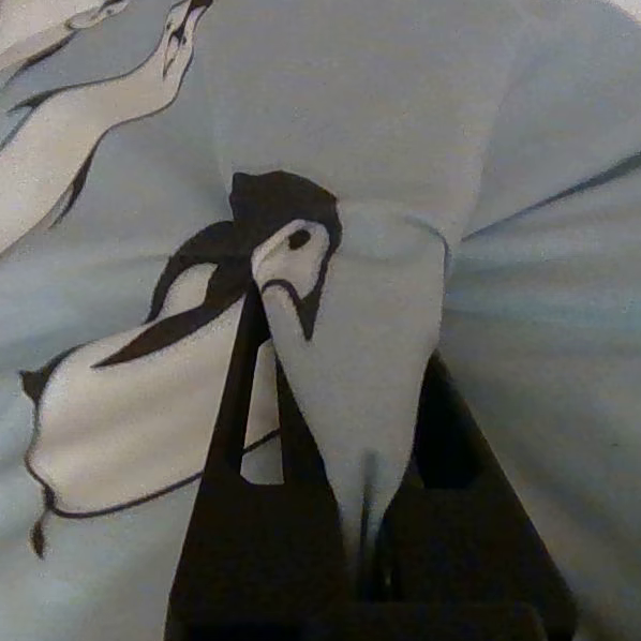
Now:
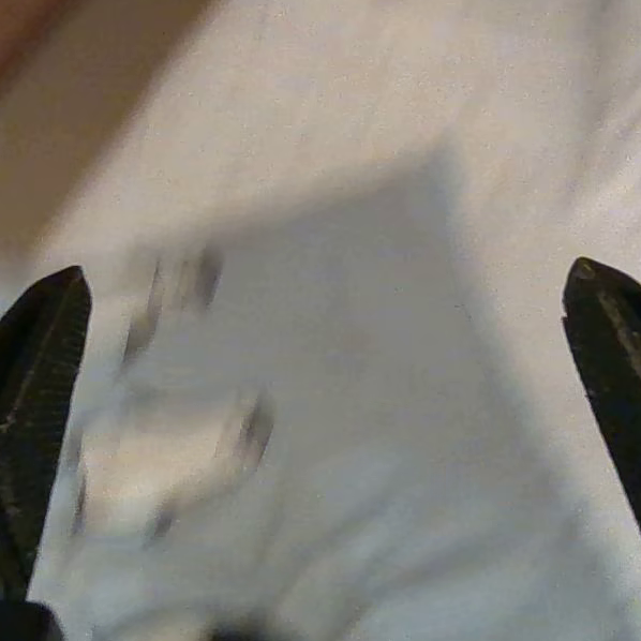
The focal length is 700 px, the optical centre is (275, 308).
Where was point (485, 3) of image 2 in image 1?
out of view
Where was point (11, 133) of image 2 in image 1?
out of view
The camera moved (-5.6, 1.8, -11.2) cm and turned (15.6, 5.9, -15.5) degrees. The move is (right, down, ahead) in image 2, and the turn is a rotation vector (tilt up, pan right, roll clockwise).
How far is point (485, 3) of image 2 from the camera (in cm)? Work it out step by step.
In image 1: out of view, so can't triangulate
Depth: about 79.6 cm
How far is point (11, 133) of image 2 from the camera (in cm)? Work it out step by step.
In image 1: out of view, so can't triangulate
Depth: about 153.1 cm
